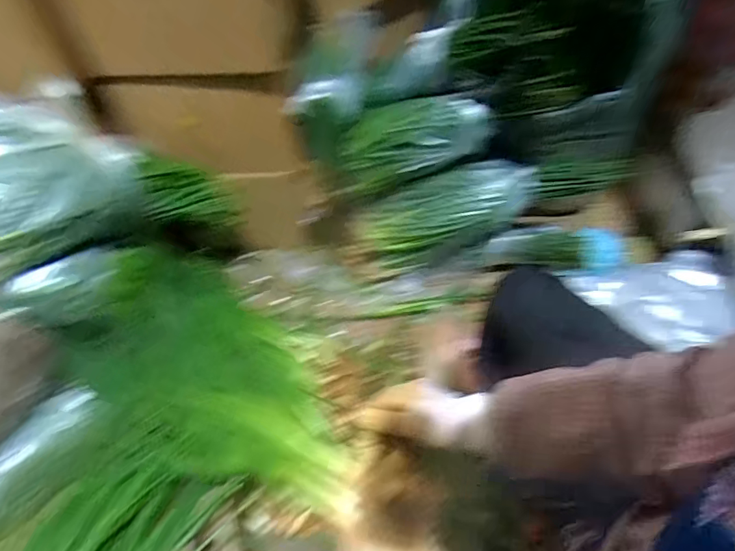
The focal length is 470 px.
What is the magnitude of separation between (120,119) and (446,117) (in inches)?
26.10

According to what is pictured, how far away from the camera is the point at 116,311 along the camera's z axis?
84.3 cm

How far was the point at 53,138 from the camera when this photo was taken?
779 millimetres

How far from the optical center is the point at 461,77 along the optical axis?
79.4 centimetres

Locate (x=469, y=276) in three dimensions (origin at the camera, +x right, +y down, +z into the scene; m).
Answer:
(0.228, 0.002, 1.058)

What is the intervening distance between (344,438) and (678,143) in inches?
34.28

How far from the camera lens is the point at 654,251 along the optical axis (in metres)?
1.06

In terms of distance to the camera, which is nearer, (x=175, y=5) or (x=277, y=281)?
(x=175, y=5)

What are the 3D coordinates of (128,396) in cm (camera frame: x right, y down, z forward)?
(-45.0, 22.7, 89.1)

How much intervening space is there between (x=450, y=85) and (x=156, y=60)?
2.164ft

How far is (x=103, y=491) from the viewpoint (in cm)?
53.2

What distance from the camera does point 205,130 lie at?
38.51 inches

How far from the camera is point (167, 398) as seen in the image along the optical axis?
36.49 inches

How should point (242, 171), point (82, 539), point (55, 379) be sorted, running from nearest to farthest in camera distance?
point (82, 539) < point (55, 379) < point (242, 171)

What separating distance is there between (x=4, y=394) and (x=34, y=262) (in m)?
0.22

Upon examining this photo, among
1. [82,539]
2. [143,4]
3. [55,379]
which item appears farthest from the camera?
[143,4]

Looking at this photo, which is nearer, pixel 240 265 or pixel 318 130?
pixel 318 130

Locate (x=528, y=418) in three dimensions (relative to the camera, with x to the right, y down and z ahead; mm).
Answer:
(140, 124, 412)

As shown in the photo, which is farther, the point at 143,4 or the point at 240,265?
the point at 240,265

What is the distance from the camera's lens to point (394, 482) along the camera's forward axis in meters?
0.43

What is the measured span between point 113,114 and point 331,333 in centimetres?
63.1

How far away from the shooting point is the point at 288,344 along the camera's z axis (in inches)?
36.92

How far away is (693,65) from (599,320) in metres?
0.76
